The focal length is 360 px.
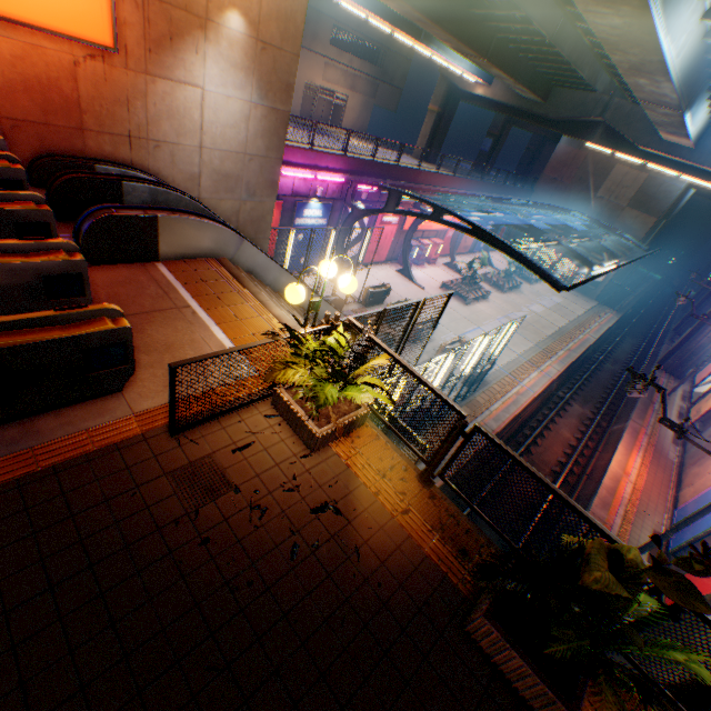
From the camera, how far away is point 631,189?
34.8 m

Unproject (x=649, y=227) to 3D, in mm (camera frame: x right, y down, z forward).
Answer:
(28542, -12464, 34531)

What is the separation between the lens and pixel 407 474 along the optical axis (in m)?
5.18

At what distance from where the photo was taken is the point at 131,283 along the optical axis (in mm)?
6781

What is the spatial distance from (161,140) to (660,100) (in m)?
20.8

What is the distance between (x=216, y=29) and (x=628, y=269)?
175ft

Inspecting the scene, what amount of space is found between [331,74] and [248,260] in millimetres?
40287

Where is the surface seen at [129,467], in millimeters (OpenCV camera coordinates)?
(-2606, 1287, 4098)

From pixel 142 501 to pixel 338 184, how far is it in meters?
20.6

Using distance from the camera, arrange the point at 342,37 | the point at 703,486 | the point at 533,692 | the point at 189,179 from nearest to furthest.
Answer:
the point at 533,692 < the point at 189,179 < the point at 703,486 < the point at 342,37

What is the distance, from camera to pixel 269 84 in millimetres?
11133

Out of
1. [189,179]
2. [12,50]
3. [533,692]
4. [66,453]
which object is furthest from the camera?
[189,179]

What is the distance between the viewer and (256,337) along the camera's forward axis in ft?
21.7

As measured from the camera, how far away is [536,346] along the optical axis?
83.2 feet

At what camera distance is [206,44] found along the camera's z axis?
948 centimetres

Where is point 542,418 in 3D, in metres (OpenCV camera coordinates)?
(10.93, 3.67, 20.77)

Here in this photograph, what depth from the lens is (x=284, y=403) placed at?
5.07 metres

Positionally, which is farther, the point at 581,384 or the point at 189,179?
the point at 581,384

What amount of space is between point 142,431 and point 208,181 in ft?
32.9

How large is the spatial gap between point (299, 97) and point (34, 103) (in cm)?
3608

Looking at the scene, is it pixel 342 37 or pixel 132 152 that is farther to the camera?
pixel 342 37

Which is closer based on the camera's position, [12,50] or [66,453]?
[66,453]

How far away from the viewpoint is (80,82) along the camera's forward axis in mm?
8344
